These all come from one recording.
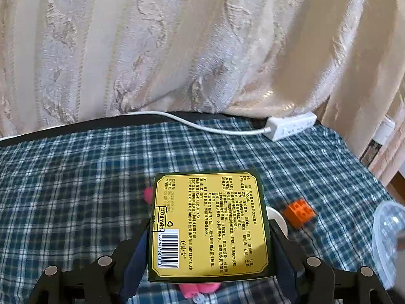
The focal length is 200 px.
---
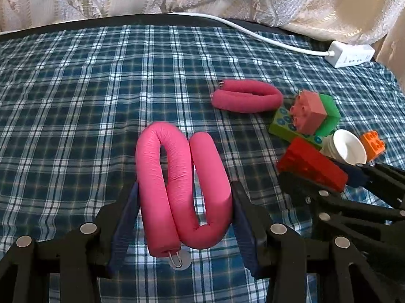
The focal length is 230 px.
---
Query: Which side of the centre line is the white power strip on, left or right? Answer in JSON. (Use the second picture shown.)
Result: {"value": "right"}
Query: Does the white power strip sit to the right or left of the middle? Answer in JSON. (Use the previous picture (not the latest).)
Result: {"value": "right"}
